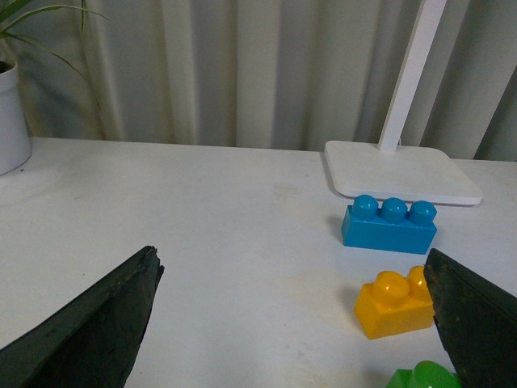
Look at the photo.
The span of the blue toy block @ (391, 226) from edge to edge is 0.06 metres.
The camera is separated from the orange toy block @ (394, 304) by 0.25 metres.
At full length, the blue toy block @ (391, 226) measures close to 0.10 metres.
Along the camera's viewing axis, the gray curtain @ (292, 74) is 0.59 metres out.
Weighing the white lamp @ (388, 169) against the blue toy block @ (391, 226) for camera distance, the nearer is the blue toy block.
